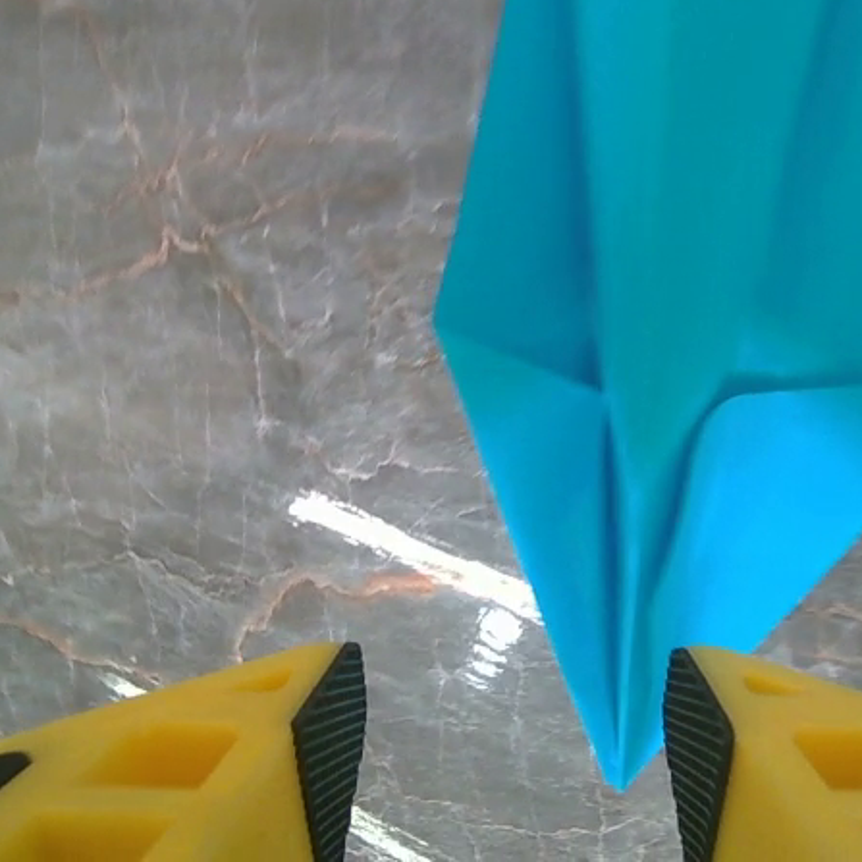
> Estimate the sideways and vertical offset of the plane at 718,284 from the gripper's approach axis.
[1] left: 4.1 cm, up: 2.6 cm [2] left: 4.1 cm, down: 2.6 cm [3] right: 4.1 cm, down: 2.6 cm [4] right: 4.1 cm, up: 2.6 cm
[4]
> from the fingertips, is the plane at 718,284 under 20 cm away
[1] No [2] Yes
[2]
